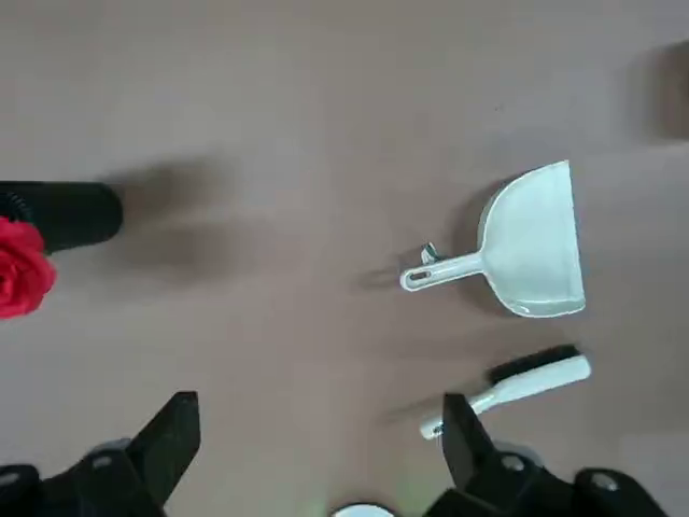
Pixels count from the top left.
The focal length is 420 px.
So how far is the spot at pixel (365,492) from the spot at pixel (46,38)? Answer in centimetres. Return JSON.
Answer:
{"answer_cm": 88.8}
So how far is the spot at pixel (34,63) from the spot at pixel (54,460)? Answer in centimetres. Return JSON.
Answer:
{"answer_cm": 66.3}
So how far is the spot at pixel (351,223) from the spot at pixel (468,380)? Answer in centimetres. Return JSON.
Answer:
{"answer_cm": 32.7}
